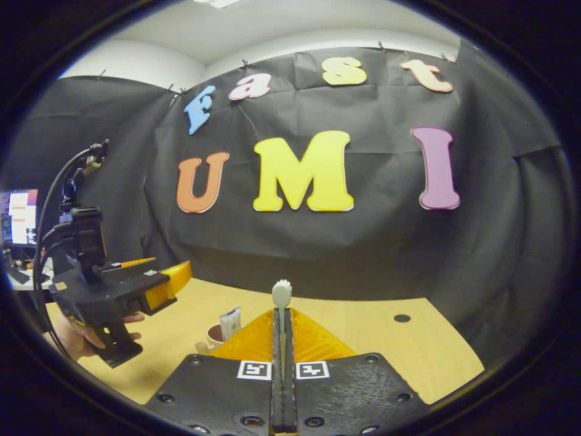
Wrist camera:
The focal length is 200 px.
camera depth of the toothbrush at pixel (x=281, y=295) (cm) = 14
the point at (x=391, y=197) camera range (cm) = 53
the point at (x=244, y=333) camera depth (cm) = 10
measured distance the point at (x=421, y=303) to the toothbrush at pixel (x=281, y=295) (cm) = 64
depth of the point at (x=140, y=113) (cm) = 82
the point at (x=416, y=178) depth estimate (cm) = 49
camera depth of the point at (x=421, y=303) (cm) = 50
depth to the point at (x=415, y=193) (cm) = 50
